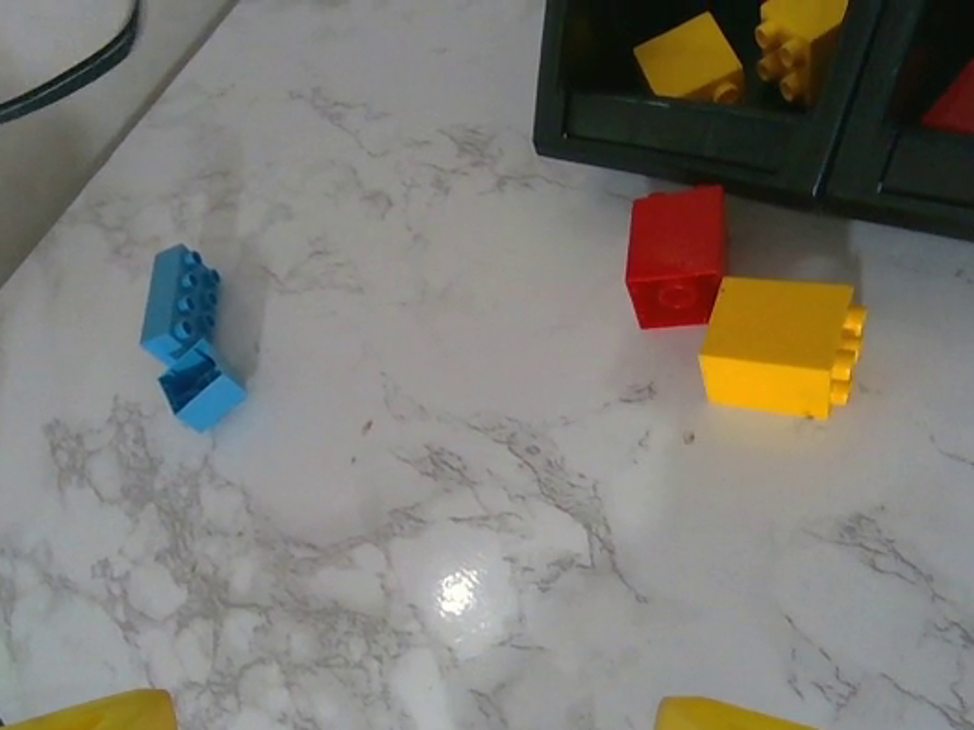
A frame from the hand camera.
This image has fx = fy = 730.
### width of the loose red brick located at (678, 254)? Reply in plain English.
A gripper closing on the loose red brick located at (678, 254) needs an opening of about 3.3 centimetres.

### Can u tell how long the loose red brick located at (678, 254) is
Reply in plain English.
The real-world length of the loose red brick located at (678, 254) comes to approximately 4.8 centimetres.

### Give the 3D distance separating the loose yellow brick located at (778, 345) and the loose red brick located at (678, 254). Reply in plain English.
The real-world distance between the loose yellow brick located at (778, 345) and the loose red brick located at (678, 254) is approximately 5.1 centimetres.

